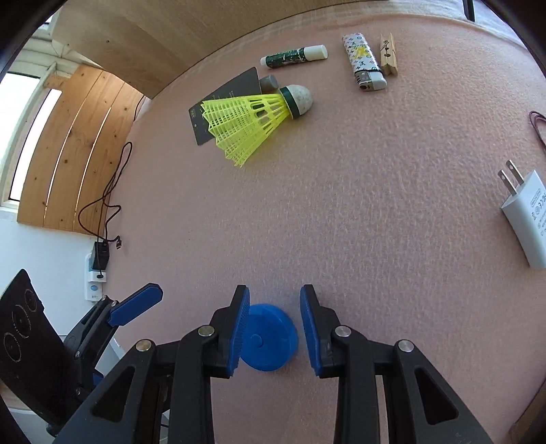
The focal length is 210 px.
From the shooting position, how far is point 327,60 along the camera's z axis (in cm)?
14.1

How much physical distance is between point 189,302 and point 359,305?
0.159 meters

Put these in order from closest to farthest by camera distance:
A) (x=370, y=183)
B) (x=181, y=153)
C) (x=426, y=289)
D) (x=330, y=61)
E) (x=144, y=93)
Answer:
(x=426, y=289) → (x=370, y=183) → (x=330, y=61) → (x=181, y=153) → (x=144, y=93)

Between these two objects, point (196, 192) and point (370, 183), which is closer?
point (370, 183)

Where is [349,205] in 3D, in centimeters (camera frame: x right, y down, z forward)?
(4.7, -2.1, 12.4)

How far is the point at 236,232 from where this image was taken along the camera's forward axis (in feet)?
0.556

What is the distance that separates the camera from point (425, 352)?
0.286ft

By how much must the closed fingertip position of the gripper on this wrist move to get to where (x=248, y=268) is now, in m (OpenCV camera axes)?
(-0.020, -0.014, 0.030)

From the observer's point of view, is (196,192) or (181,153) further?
(181,153)

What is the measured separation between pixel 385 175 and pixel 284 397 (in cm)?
17.3

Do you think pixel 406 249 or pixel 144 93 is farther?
pixel 144 93

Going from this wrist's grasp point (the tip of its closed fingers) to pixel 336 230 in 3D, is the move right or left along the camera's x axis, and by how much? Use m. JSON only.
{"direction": "right", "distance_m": 0.038}

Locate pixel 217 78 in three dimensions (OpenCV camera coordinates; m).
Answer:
(-0.080, -0.227, 0.229)

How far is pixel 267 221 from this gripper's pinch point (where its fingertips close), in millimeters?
55

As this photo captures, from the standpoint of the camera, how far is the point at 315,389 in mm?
119

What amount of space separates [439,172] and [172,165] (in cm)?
28.0

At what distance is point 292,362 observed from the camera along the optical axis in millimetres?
131

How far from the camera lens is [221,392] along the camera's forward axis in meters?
0.162

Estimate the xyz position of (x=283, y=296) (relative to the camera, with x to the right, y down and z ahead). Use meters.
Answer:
(0.006, 0.039, 0.141)

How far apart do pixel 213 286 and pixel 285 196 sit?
0.098 m

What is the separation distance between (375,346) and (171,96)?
0.468 metres

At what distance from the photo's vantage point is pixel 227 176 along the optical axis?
7.18 inches

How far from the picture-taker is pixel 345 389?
0.051m

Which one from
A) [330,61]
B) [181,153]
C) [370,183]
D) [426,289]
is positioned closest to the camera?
[426,289]

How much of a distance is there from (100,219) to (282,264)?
499 mm

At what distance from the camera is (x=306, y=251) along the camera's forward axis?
136 millimetres

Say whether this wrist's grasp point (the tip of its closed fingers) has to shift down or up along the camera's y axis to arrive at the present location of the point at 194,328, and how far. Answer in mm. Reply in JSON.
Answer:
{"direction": "down", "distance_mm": 53}
